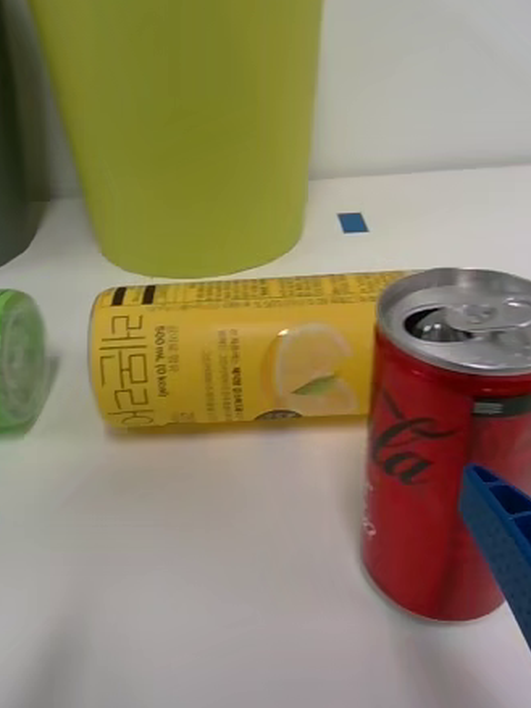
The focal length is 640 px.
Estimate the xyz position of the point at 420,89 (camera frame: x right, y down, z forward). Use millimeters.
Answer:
(133, -228, 536)

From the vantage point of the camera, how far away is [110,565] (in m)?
0.236

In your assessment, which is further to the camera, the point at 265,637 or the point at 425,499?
the point at 265,637

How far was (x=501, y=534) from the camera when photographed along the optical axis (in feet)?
0.430

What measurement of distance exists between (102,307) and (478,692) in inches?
7.54

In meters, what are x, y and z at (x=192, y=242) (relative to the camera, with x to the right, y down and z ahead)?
(-0.047, -0.073, 0.405)

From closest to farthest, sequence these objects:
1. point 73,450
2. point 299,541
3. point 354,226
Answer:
point 299,541
point 73,450
point 354,226

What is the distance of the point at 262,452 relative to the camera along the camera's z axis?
0.928 feet

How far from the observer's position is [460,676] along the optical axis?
7.96 inches

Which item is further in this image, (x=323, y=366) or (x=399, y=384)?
(x=323, y=366)

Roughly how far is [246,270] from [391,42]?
0.809 ft

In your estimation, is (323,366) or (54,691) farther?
(323,366)

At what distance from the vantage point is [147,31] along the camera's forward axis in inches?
12.57

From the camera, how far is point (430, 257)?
0.431 meters

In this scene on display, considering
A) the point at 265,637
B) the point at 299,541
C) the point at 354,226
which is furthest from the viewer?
the point at 354,226

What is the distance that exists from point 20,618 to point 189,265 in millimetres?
250

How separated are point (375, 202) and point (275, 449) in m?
0.297

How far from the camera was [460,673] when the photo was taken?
20.3 cm

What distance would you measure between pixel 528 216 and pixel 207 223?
252 mm

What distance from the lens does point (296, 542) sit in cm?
24.3

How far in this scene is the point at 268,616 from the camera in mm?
219

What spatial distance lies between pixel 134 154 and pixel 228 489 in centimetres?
21.3

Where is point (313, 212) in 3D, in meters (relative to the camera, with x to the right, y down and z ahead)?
(0.039, -0.115, 0.505)
